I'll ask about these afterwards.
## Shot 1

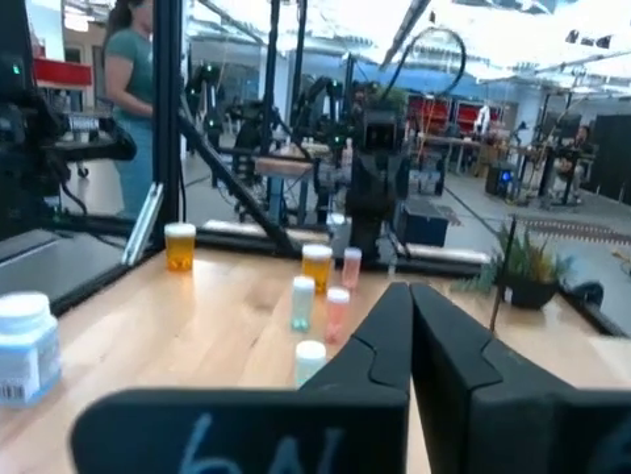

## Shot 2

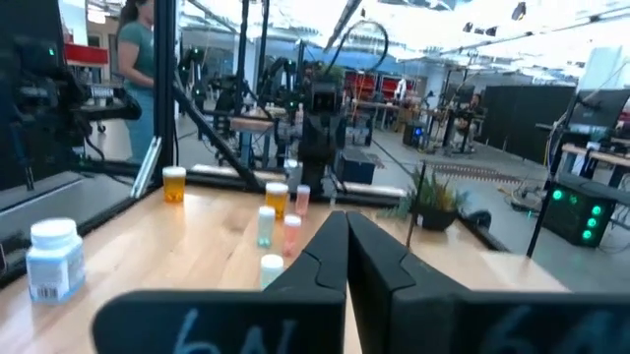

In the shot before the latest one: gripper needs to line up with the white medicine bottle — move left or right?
left
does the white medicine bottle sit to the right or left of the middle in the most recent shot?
left
